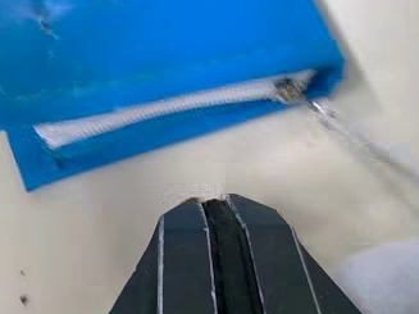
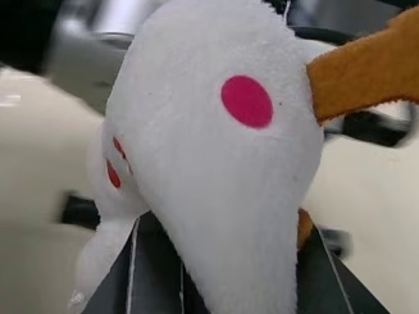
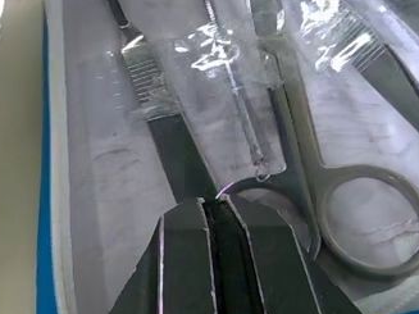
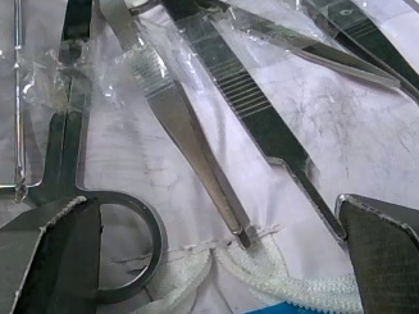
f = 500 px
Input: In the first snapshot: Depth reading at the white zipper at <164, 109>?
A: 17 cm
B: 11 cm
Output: B
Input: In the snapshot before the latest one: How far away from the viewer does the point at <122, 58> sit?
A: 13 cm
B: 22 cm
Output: A
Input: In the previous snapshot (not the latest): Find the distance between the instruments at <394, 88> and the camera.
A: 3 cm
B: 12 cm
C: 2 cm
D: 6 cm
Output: B
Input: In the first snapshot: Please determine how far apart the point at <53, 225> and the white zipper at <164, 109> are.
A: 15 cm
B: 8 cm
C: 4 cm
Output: C
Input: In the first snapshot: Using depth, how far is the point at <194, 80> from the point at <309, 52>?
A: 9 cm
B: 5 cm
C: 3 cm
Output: C
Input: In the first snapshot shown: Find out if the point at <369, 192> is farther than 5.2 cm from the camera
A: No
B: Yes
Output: B
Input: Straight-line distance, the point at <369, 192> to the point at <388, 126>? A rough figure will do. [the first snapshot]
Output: 2 cm
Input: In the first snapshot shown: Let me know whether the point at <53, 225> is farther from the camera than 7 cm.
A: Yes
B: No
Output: A
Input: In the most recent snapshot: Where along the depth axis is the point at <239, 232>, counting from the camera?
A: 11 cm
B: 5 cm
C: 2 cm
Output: A
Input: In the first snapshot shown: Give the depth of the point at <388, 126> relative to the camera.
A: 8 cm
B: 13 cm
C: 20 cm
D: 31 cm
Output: B
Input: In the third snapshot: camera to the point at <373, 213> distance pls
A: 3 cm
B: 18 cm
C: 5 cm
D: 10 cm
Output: D
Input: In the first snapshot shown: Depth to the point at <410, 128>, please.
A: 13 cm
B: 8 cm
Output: A
